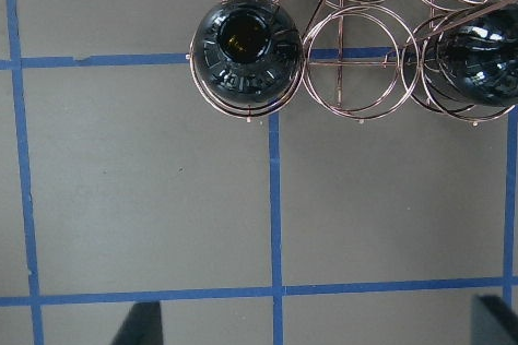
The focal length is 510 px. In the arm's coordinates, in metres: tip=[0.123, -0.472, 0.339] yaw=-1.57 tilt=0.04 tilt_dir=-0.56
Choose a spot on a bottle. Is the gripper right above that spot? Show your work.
Bottle: pixel (247, 45)
Spot straight below the gripper: (282, 159)
Offset right in the image ≈ -0.023 m
Offset up in the image ≈ 0.090 m
Image right, in the arm's axes = (cos(yaw), sin(yaw)) = (cos(-1.57), sin(-1.57)) = (0.001, -1.000)
Image up, in the arm's axes = (-sin(yaw), cos(yaw)) = (1.000, 0.001)
Move = offset right × image right + offset up × image up = -0.023 × (0.001, -1.000) + 0.090 × (1.000, 0.001) = (0.090, 0.023) m
Goal = tip + move = (0.123, -0.472) + (0.090, 0.023) = (0.213, -0.449) m
Distance to move = √(0.090² + 0.023²) = 0.093 m
Lined up (within 0.02 m)? 0.093 ≥ 0.02, so no
